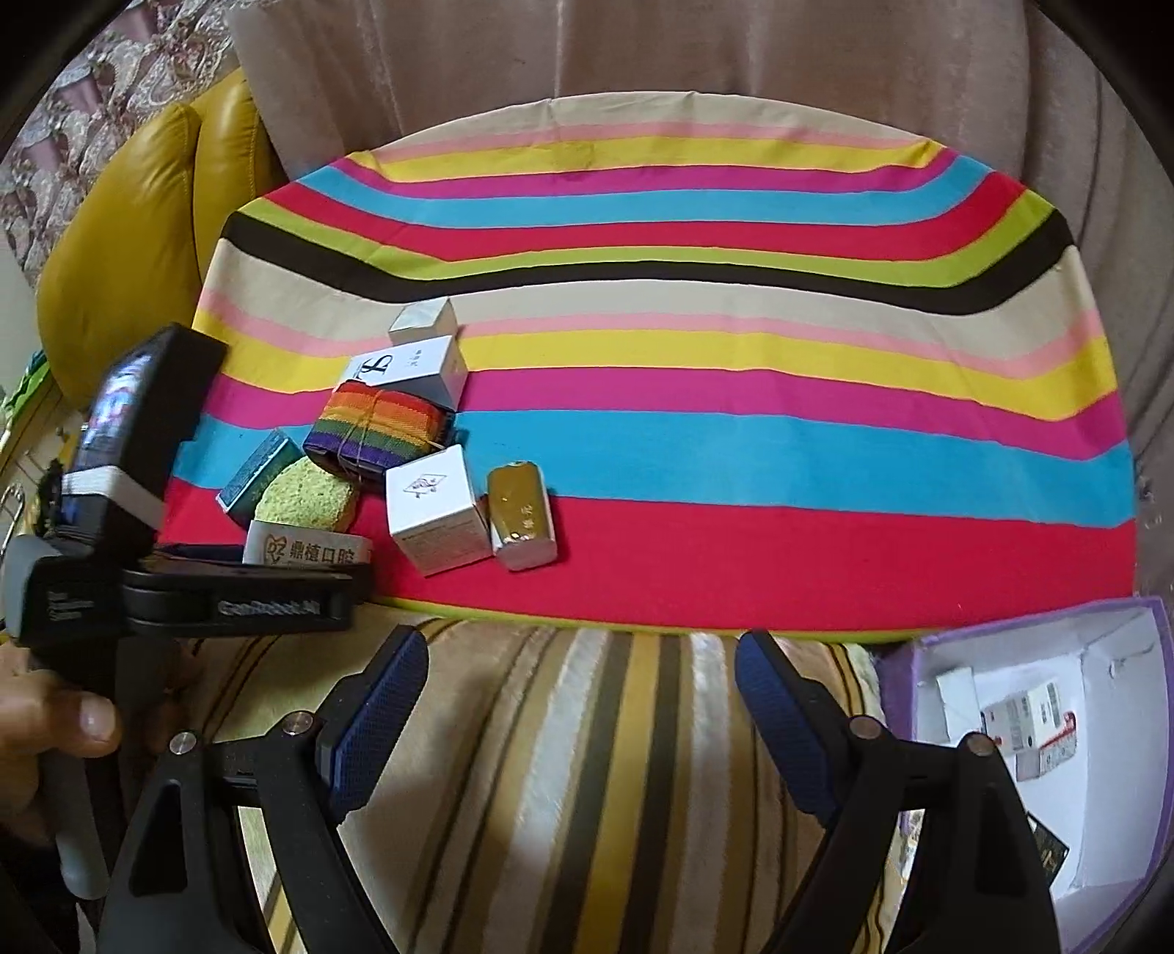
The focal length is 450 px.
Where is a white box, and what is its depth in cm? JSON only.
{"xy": [434, 518], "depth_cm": 18.8}
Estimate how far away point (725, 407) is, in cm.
25.8
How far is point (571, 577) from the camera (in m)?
0.210
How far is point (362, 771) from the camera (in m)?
0.067
